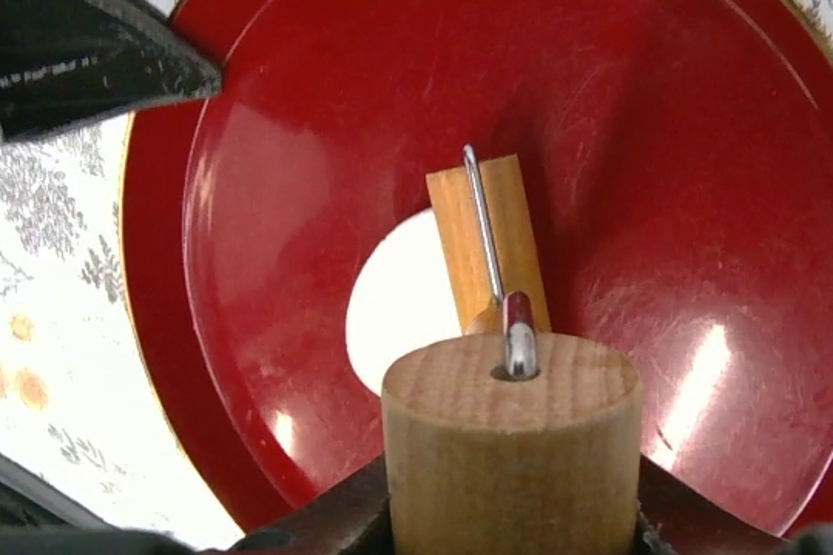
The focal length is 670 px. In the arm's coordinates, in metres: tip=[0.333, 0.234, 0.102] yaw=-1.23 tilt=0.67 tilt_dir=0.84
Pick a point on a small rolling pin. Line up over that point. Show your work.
Small rolling pin: pixel (512, 403)
Going straight down, the gripper lands at: (615, 310)
Error right in the picture ≈ 0.025 m, after correcting for the viewing angle (in raw pixels, the point is left of the landing spot)
Error up in the picture ≈ 0.031 m, after correcting for the viewing angle (in raw pixels, the point is below the landing spot)
Picture right, in the arm's axes = (cos(yaw), sin(yaw)) = (cos(-1.23), sin(-1.23)) = (0.334, -0.942)
Picture up, in the arm's axes = (-sin(yaw), cos(yaw)) = (0.942, 0.334)
Move = error right * picture right + error up * picture up = 0.025 * (0.334, -0.942) + 0.031 * (0.942, 0.334) = (0.038, -0.013) m
Target = tip + move = (0.333, 0.234) + (0.038, -0.013) = (0.371, 0.221) m
Length of the move = sqrt(0.038^2 + (-0.013)^2) = 0.040 m
Already lined up (within 0.02 m)? 0.040 >= 0.02, so no
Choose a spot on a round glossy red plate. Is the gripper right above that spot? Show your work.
Round glossy red plate: pixel (631, 68)
Going straight down, the gripper lands at: (615, 310)
Error right in the picture ≈ 0.003 m
Error up in the picture ≈ 0.080 m
Picture right, in the arm's axes = (cos(yaw), sin(yaw)) = (cos(-1.23), sin(-1.23)) = (0.334, -0.942)
Picture up, in the arm's axes = (-sin(yaw), cos(yaw)) = (0.942, 0.334)
Move = error right * picture right + error up * picture up = 0.003 * (0.334, -0.942) + 0.080 * (0.942, 0.334) = (0.076, 0.024) m
Target = tip + move = (0.333, 0.234) + (0.076, 0.024) = (0.409, 0.258) m
Length of the move = sqrt(0.076^2 + 0.024^2) = 0.080 m
Lined up (within 0.02 m)? 0.080 >= 0.02, so no
